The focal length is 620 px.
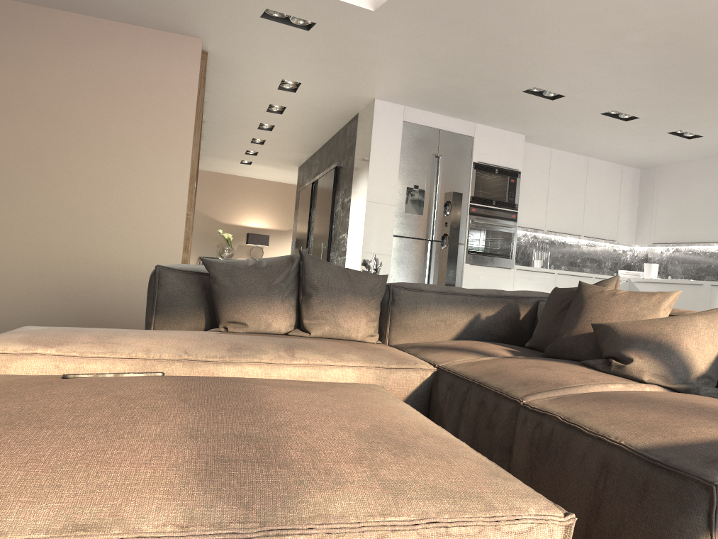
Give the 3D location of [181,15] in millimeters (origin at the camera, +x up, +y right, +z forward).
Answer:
(1856, -1286, 4705)

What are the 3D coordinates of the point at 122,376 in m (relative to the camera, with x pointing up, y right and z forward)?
(-0.24, -0.53, 1.48)

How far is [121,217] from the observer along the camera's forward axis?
5.01m

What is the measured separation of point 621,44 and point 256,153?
6825mm

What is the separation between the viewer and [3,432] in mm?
970

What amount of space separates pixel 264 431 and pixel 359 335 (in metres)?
1.75

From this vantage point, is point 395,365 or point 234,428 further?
point 395,365

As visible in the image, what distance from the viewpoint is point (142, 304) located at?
5050 mm

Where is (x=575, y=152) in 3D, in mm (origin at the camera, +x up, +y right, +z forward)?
(1464, 2715, 7567)

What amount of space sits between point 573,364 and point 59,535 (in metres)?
1.78

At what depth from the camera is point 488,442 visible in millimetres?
1826

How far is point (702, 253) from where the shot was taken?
7.46 meters

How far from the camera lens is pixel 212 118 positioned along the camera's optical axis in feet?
25.7

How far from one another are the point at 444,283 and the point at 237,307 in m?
1.47

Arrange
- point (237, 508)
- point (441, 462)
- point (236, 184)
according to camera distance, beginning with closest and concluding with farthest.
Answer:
point (237, 508) < point (441, 462) < point (236, 184)

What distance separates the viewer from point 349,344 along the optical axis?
102 inches

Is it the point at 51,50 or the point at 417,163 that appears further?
the point at 417,163

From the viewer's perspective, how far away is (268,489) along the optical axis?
2.81ft

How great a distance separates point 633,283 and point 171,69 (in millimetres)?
5824

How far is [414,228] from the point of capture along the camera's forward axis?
6433 millimetres

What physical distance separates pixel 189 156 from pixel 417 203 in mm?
2444

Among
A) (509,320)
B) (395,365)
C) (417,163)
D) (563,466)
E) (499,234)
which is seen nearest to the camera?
(563,466)

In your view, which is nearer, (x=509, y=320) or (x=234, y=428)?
(x=234, y=428)
